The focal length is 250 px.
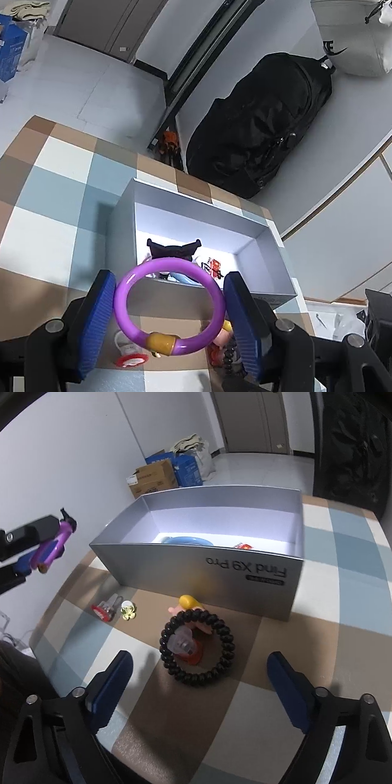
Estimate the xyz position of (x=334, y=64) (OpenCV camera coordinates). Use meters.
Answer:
(0.358, -0.335, 0.506)

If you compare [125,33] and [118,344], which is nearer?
[118,344]

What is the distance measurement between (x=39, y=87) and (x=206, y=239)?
4.365 feet

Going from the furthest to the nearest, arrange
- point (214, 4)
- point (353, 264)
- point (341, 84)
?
point (214, 4) → point (353, 264) → point (341, 84)

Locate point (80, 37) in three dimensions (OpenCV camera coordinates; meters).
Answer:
(-1.049, -1.569, 1.897)

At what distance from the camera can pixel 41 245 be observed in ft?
0.586

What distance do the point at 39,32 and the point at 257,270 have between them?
5.101 ft

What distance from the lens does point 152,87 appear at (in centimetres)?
201.4

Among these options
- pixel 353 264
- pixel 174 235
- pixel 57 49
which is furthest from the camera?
pixel 57 49

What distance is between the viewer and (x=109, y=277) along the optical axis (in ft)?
0.346

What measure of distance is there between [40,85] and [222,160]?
1.152 metres

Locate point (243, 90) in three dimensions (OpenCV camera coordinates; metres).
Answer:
(0.129, -0.279, 0.619)

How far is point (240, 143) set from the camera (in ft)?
1.909

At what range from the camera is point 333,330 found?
115.6cm

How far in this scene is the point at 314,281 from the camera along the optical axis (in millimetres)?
835

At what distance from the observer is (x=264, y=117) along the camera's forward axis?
53.7 cm

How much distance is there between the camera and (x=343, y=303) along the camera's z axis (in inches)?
46.98

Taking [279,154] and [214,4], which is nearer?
[279,154]

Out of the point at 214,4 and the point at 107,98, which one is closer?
the point at 107,98

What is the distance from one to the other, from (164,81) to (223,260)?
7.881 feet

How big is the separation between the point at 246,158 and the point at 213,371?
0.484 meters

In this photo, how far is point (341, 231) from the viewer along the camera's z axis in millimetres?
619

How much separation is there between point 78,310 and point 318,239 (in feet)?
2.200
